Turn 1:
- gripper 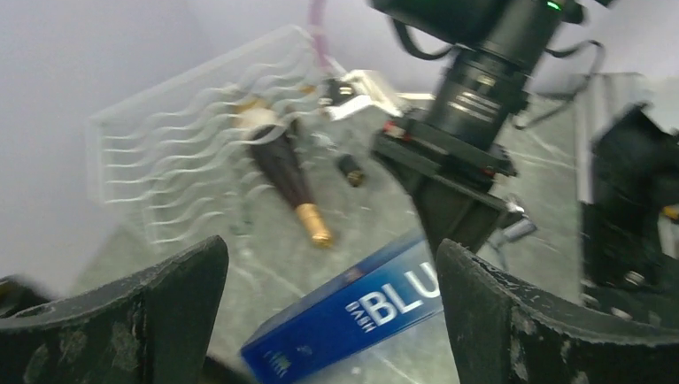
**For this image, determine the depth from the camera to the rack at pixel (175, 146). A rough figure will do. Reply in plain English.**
Roughly 67 cm from the viewpoint.

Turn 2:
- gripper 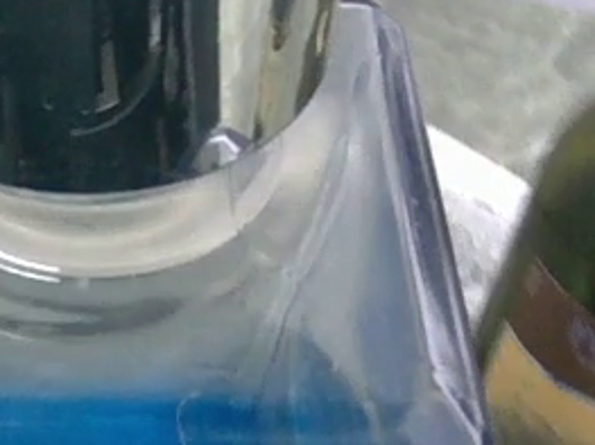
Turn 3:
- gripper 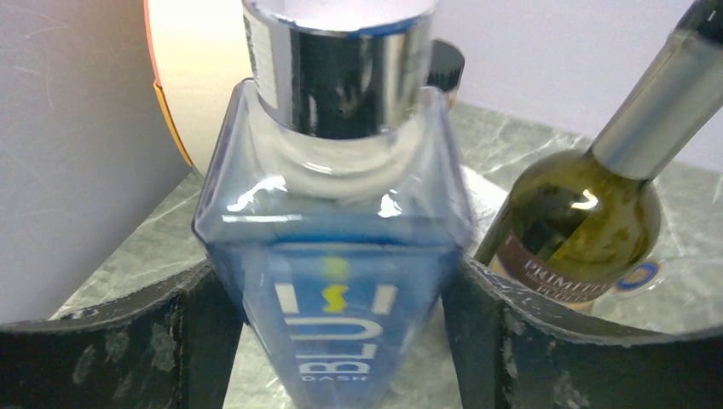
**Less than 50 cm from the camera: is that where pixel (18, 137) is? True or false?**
true

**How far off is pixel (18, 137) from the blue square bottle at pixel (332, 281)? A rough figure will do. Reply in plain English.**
Straight line: 33 cm.

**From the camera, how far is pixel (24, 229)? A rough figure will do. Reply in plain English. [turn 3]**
30 cm or so.

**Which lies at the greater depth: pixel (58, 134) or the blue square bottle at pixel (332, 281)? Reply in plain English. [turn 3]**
Probably pixel (58, 134).

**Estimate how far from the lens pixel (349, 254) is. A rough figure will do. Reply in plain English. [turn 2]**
I'd estimate 8 cm.

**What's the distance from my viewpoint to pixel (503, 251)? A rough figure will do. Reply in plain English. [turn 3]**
Depth: 21 cm.

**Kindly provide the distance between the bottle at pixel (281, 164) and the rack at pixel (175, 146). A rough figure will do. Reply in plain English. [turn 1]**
About 22 cm, straight-line.

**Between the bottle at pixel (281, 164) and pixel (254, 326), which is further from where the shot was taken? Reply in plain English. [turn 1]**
Looks like the bottle at pixel (281, 164).

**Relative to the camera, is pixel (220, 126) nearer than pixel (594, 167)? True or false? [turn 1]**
false

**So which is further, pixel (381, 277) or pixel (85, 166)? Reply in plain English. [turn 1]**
pixel (85, 166)

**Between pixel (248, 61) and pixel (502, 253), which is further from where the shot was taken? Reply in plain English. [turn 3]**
It would be pixel (248, 61).

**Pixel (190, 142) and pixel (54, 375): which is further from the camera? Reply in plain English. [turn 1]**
My answer is pixel (190, 142).

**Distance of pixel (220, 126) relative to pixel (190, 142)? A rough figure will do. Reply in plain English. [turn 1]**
About 6 cm apart.

